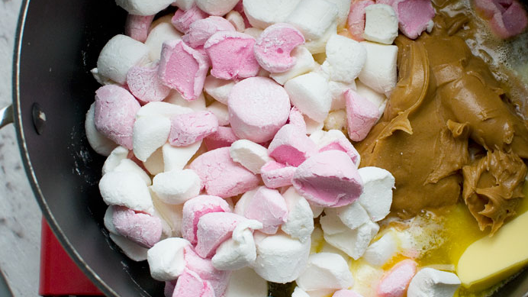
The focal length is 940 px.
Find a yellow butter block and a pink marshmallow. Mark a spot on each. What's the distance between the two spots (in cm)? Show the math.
Yellow butter block: pixel (503, 251), depth ≈ 41.0 cm
Pink marshmallow: pixel (328, 179), depth ≈ 38.0 cm
Gap across the image ≈ 8.3 cm
Depth gap = 41.0 - 38.0 = 3.0 cm
Straight-line distance = sqrt(gap across the image^2 + depth gap^2) = sqrt(8.3^2 + 3.0^2) = 8.8 cm
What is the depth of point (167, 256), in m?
0.381
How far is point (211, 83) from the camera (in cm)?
42.0
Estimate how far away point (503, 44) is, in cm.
44.3
